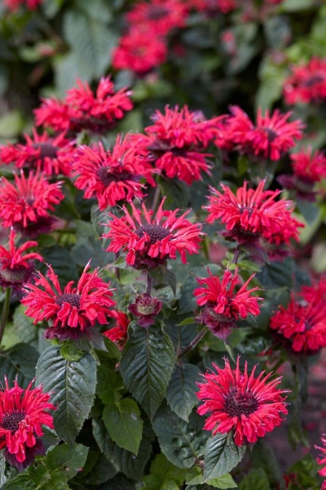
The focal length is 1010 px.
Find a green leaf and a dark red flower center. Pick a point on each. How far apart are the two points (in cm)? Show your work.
Green leaf: at (67, 389), depth ≈ 64.8 cm
Dark red flower center: at (152, 232), depth ≈ 64.2 cm
Difference in the image plane ≈ 11.5 cm
Depth difference = 64.8 - 64.2 = 0.6 cm
Distance = √(difference in the image plane² + depth difference²) = √(11.5² + 0.6²) = 11.5 cm
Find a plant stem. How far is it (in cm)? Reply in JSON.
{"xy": [193, 343], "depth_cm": 68.0}
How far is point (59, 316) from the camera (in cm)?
62.0
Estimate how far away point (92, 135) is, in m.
0.79
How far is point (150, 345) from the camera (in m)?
0.67
